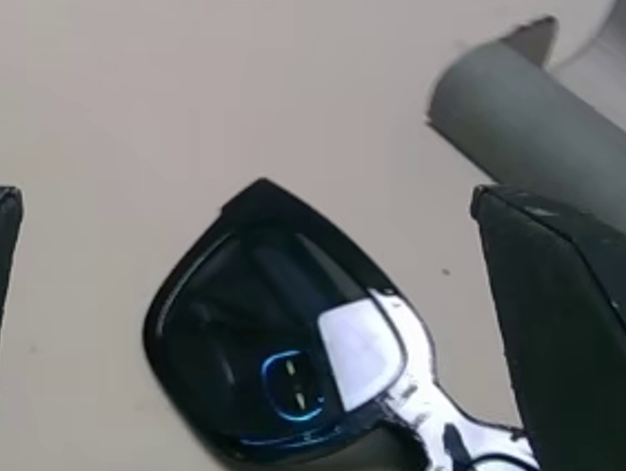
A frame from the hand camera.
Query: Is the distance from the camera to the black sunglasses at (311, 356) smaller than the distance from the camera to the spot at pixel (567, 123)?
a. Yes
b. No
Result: a. Yes
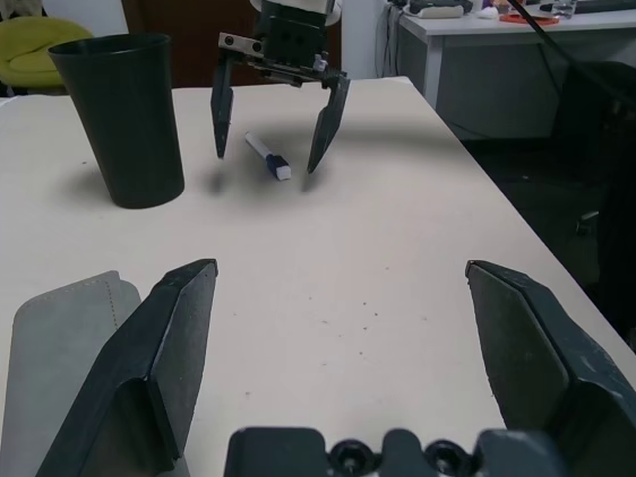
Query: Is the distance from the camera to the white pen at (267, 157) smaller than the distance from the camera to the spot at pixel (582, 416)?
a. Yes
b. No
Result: b. No
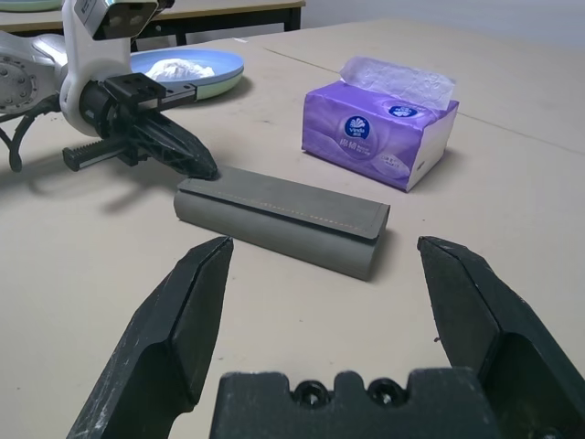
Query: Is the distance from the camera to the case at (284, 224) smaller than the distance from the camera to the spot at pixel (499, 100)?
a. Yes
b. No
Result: a. Yes
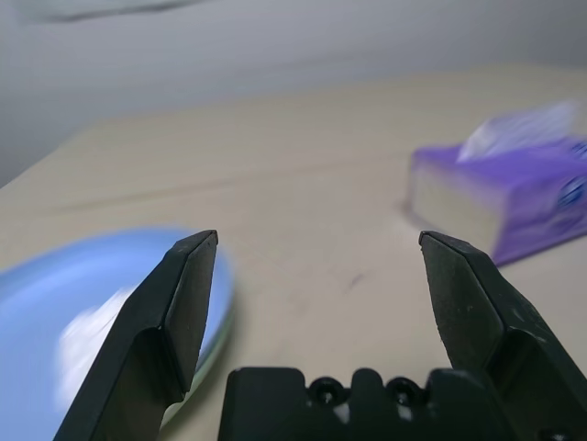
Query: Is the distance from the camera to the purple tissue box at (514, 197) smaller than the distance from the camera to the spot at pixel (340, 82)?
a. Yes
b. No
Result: a. Yes
